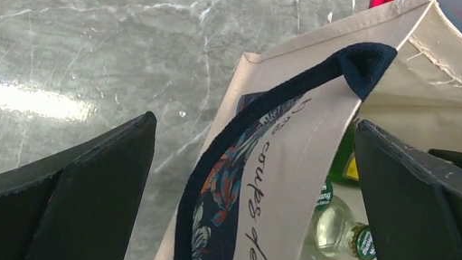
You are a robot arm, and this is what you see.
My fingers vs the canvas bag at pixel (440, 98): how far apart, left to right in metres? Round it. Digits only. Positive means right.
0.15

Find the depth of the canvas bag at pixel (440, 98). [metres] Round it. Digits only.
0.30

